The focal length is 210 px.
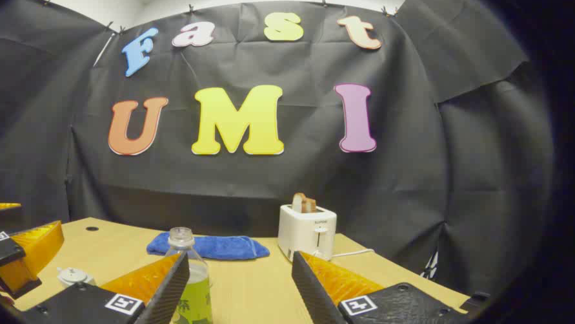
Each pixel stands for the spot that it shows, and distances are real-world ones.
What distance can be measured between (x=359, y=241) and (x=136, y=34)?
180.5 cm

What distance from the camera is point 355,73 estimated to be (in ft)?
2.66

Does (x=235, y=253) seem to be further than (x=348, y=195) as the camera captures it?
No

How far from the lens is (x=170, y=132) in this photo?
71.6cm

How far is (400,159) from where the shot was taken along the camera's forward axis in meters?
0.76

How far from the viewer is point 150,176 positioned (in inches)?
26.68

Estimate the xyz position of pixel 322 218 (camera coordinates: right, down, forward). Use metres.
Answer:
(0.096, 0.161, 0.508)

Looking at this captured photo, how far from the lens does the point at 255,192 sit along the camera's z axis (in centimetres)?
71.5

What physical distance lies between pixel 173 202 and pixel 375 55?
3.879 ft

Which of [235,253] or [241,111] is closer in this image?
[235,253]

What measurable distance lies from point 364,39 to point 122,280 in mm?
1241

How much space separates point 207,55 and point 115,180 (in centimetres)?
78.7

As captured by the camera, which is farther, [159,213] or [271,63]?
[271,63]

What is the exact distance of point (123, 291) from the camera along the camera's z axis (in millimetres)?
59

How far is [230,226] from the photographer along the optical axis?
71.2 centimetres

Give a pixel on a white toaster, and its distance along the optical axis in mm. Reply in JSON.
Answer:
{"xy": [308, 231], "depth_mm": 499}

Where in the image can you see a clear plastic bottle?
(191, 288)

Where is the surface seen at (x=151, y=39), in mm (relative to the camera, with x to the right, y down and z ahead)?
(-746, -850, 815)

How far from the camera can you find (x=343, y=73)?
0.81 m
